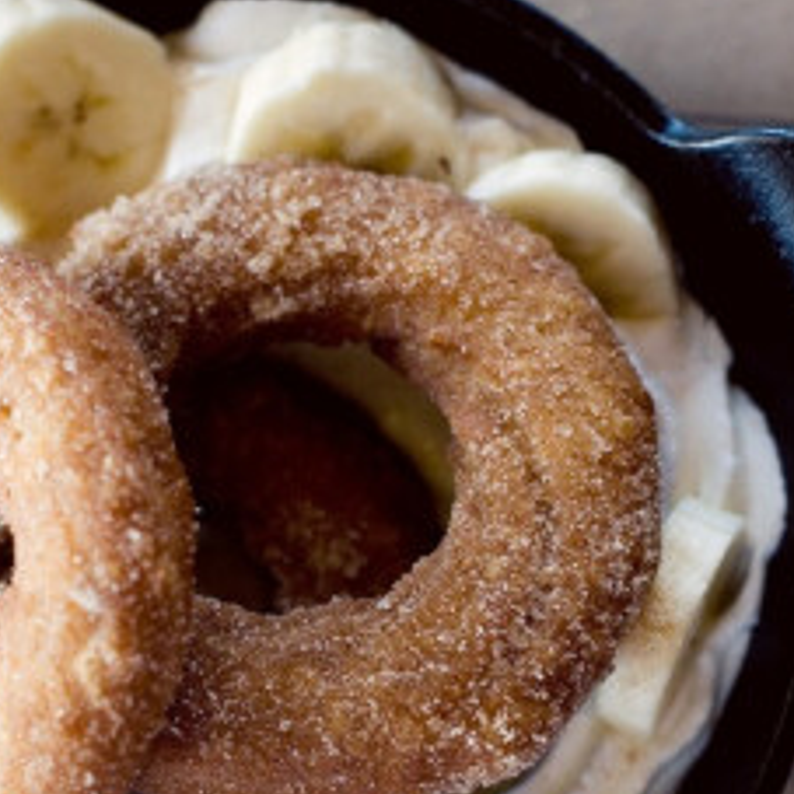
Q1. If you measured straight from the banana slice near <43, 106> to the sugared cruller donut near <505, 519> with a ruler, what would you get?
A1. Around 3.3 inches

Q2. Q: distance between the point at <393, 236> and the point at <341, 40>?
A2. Around 1.2 inches

Q3. Quick one: depth of the banana slice near <43, 106>?
A3. Around 15.6 inches

Q4. Find the real distance, not the image one, between the point at <22, 323> and the point at <459, 12>.
A4. Around 3.4 inches

Q5. Depth reading at the point at <393, 236>?
A5. Around 14.9 inches

